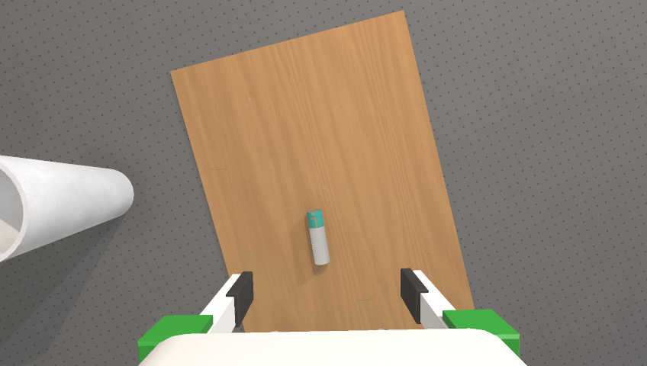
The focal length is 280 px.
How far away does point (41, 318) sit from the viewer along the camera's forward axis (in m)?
0.269

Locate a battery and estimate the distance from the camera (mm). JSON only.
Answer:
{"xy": [318, 236], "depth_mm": 252}

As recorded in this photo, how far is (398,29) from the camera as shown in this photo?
25.7 cm

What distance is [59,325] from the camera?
0.270m

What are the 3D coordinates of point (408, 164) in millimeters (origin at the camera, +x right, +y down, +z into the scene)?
(81, -18, 264)

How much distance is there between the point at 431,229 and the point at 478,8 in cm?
21.3

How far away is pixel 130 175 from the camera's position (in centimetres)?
26.3

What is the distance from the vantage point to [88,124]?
26.0cm

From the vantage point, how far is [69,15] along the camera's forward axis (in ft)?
0.835

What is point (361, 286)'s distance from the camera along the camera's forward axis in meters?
0.270

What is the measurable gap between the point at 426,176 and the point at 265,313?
20.5 cm

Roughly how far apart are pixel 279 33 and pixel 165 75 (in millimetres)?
114

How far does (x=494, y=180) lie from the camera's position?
0.881 ft

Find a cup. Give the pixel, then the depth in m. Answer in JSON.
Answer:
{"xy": [55, 201], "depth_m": 0.177}

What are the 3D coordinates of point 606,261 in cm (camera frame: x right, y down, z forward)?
(28.2, 7.9, 27.5)

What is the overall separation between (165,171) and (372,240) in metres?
0.209
